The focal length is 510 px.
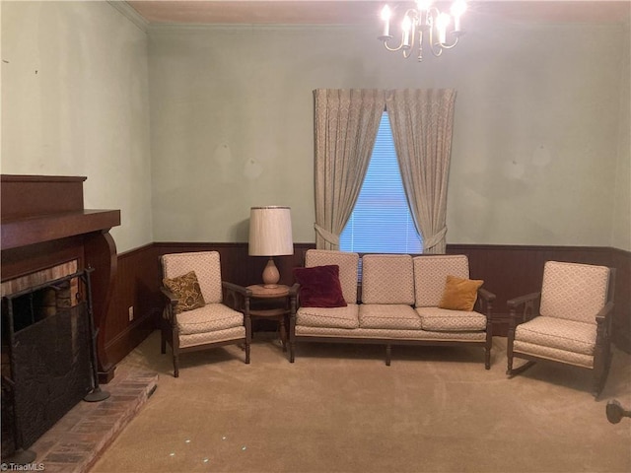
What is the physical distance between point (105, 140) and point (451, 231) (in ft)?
10.9

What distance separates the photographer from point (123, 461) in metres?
2.82

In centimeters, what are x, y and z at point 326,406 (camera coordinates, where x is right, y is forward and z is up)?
(8, 352, -118)

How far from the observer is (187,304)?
4340mm

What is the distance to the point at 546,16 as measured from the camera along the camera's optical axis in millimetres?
4688

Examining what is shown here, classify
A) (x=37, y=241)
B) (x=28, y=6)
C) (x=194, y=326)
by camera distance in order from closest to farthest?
(x=37, y=241)
(x=28, y=6)
(x=194, y=326)

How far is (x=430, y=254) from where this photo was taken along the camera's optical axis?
4965mm

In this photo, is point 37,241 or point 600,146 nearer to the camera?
point 37,241

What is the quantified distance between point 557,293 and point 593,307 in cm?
29

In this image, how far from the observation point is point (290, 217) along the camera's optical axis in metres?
4.93

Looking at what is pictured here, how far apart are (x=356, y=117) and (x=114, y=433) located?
136 inches

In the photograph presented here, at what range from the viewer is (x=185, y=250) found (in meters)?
5.27

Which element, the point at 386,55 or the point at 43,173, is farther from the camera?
the point at 386,55

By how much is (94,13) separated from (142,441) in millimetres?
3179

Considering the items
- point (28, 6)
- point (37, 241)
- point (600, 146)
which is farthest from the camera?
point (600, 146)

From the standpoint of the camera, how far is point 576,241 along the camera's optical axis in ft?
16.7

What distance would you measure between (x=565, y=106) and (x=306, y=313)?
10.6 feet

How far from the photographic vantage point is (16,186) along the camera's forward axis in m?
2.79

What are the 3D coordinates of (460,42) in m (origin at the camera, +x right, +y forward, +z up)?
(1.41, 4.96, 1.88)

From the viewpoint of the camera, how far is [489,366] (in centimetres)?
423

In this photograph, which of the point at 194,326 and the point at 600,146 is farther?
the point at 600,146

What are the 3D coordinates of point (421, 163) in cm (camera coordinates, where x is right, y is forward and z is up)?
(104, 500, 72)

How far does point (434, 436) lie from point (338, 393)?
2.72 feet
